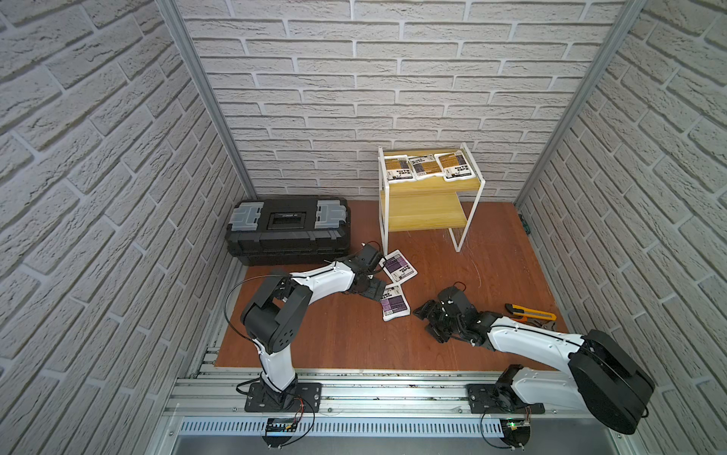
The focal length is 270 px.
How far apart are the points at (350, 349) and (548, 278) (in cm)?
79.8
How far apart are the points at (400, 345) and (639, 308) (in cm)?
63.1
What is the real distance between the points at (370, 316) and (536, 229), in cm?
77.8
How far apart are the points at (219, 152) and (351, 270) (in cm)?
70.0
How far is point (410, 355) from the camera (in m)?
0.832
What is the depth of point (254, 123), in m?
0.975
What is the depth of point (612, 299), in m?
0.772
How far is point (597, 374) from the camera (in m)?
0.429
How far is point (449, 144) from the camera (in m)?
1.046
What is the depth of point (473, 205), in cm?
86.9
